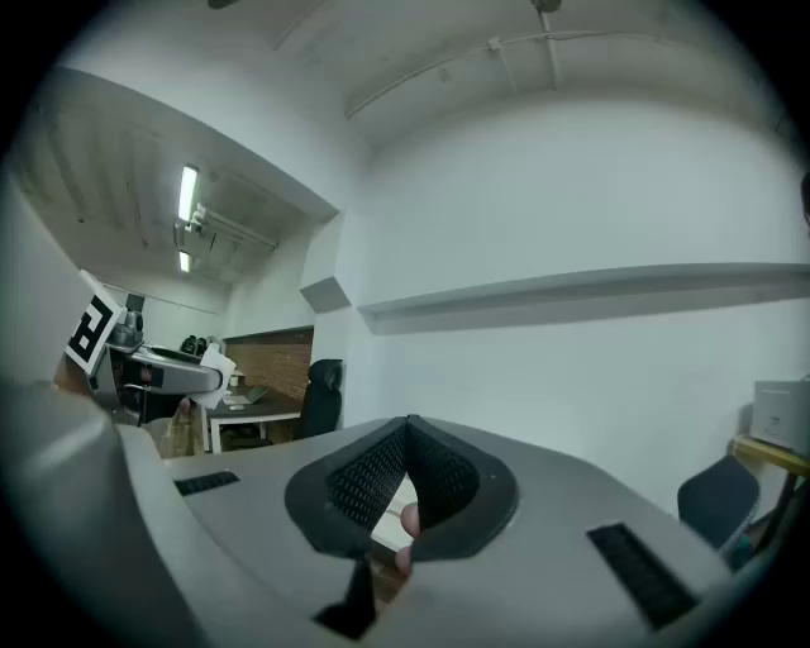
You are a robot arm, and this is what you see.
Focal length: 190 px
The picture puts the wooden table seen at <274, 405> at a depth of 1279 mm.
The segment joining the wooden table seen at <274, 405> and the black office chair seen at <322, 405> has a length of 794 mm.
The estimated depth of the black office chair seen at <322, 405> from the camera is 872 mm.
